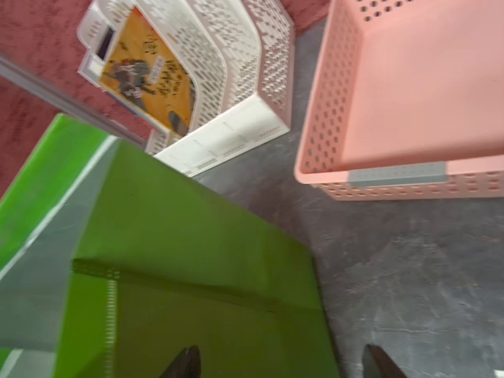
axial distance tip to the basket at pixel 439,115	10.1 inches
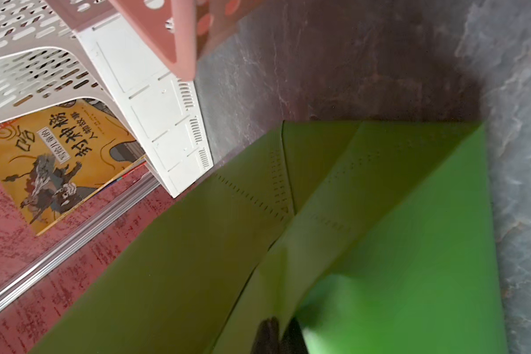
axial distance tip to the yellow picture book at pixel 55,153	11.1 inches
